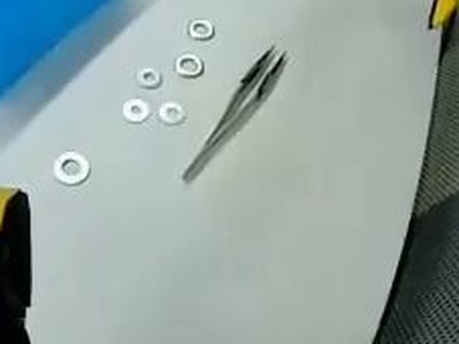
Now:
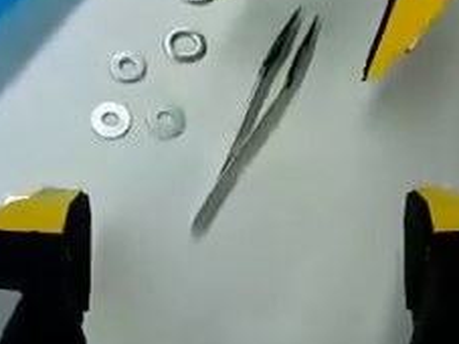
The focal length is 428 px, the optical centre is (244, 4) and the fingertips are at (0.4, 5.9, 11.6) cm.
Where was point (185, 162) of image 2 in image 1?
[182, 141]
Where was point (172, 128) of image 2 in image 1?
[177, 118]
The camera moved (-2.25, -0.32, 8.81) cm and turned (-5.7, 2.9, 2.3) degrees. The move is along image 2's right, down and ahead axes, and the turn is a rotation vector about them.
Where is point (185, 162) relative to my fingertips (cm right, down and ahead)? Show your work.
In image 1: (182, 141)
Lens distortion: noticeable, but triangulation still works here
Without the rotation = (182, 141) rotated by (5.7, -2.9, -2.3) degrees = (166, 99)
Disparity in y = 99 - 162 = -63 px
Pixels from centre = 99 - 4 = 95 px
Depth = (focal length * move down - pixels from centre * move ahead) / disparity = (428 * (-0.32) - 95 * 8.81) / (-63) = (-136.96 - 836.95) / (-63) = -973.91 / (-63) = 15.5 cm
Right of the camera ≈ -2.3 cm
Down from the camera ≈ 6.1 cm
Offset = (right, down, depth) - fingertips = (-2.3, 6.1, 15.5) - (0.4, 5.9, 11.6) = (-2.7, 0.2, 3.9) cm
Between the fingers? no
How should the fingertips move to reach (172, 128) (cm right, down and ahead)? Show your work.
In image 1: (177, 118)
Lens distortion: small
Without the rotation = (177, 118) rotated by (5.7, -2.9, -2.3) degrees = (160, 77)
Disparity in y = 77 - 128 = -51 px
Pixels from centre = 77 - 4 = 73 px
Depth = (focal length * move down - pixels from centre * move ahead) / disparity = (428 * (-0.32) - 73 * 8.81) / (-51) = (-136.96 - 643.13) / (-51) = -780.09 / (-51) = 15.3 cm
Right of the camera ≈ -2.7 cm
Down from the camera ≈ 4.6 cm
Offset = (right, down, depth) - fingertips = (-2.7, 4.6, 15.3) - (0.4, 5.9, 11.6) = (-3.1, -1.3, 3.7) cm
Between the fingers? no
